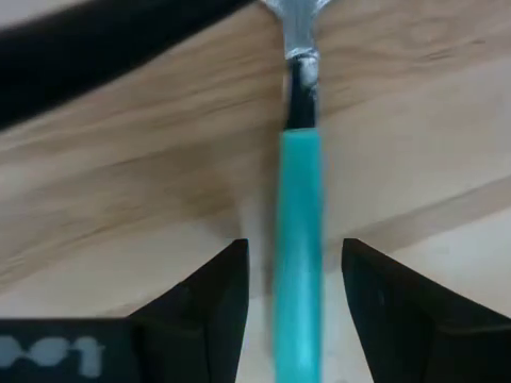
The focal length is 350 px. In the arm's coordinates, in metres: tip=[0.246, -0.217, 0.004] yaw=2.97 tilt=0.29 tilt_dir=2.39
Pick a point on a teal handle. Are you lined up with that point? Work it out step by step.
Teal handle: pixel (297, 213)
Where the gripper would land: (293, 241)
Offset right in the picture: about 0.001 m
Offset up in the picture: about 0.009 m
Picture right, in the arm's axes = (cos(yaw), sin(yaw)) = (cos(2.97), sin(2.97)) = (-0.985, 0.171)
Picture up, in the arm's axes = (-sin(yaw), cos(yaw)) = (-0.171, -0.985)
Move = offset right * picture right + offset up * picture up = 0.001 * (-0.985, 0.171) + 0.009 * (-0.171, -0.985) = (-0.003, -0.009) m
Target = tip + move = (0.246, -0.217) + (-0.003, -0.009) = (0.243, -0.226) m
Distance to move = sqrt((-0.003)^2 + (-0.009)^2) = 0.009 m
Lined up (within 0.02 m)? 0.009 < 0.02, so yes
